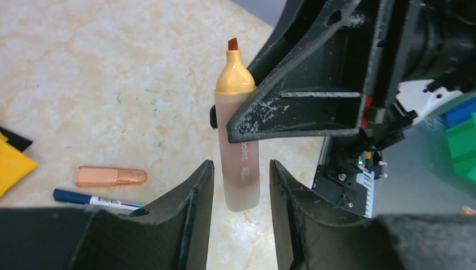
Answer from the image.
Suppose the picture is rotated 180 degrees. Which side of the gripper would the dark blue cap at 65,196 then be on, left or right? Right
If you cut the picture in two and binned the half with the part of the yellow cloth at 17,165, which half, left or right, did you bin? Left
